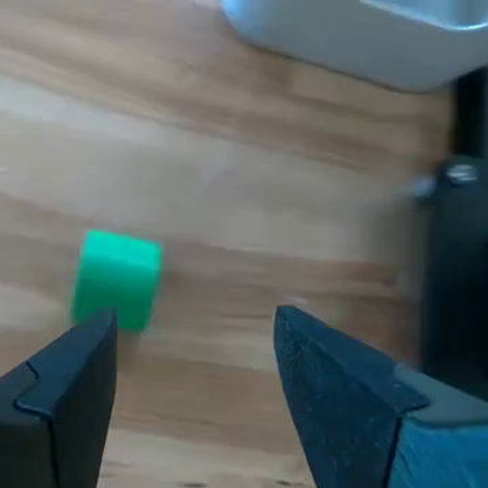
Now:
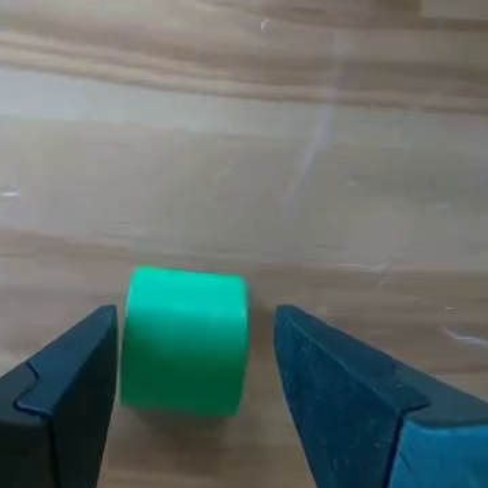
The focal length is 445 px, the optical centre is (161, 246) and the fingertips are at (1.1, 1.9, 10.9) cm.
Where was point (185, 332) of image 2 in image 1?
[119, 271]
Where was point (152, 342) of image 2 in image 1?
[97, 275]
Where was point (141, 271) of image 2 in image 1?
[92, 233]
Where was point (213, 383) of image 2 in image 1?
[132, 309]
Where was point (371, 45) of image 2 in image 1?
[261, 106]
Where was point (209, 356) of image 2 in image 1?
[133, 287]
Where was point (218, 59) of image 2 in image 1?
[158, 97]
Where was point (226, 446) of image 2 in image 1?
[136, 354]
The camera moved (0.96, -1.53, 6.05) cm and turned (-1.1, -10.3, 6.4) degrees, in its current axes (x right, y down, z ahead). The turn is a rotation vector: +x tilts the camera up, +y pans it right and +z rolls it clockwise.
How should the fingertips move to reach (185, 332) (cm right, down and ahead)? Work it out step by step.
In image 1: (119, 271)
Lens distortion: small
Corrected for the turn = (119, 271) rotated by (1.1, 10.3, -6.4) degrees = (202, 262)
Shift in y = 262 - 332 = -70 px
Pixels from centre = 262 - 246 = 16 px
Depth = (focal length * move down - pixels from centre * move ahead) / shift = (445 * (-1.53) - 16 * 6.05) / (-70) = (-680.85 - 96.8) / (-70) = -777.65 / (-70) = 11.1 cm
Right of the camera = (x - centre x) * depth / focal length = (185 - 161) * 11.1 / 445 = 0.6 cm
Down from the camera = (y - centre y) * depth / focal length = (332 - 246) * 11.1 / 445 = 2.1 cm
From the fingertips = (right, down, depth) - fingertips = (0.6, 2.1, 11.1) - (1.1, 1.9, 10.9) = (-0.5, 0.2, 0.2) cm
Would closing now pinch that exact spot? yes
